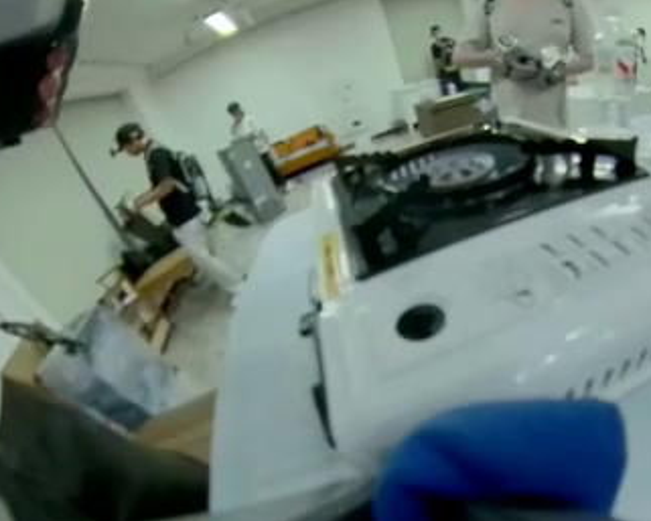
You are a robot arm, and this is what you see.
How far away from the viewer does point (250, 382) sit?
About 26.6 cm.
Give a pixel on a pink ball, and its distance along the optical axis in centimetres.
I can't find the pink ball in this picture.
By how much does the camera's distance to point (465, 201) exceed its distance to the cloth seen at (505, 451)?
It's 13.1 cm deeper.
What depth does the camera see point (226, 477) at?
Maybe 19.8 cm.
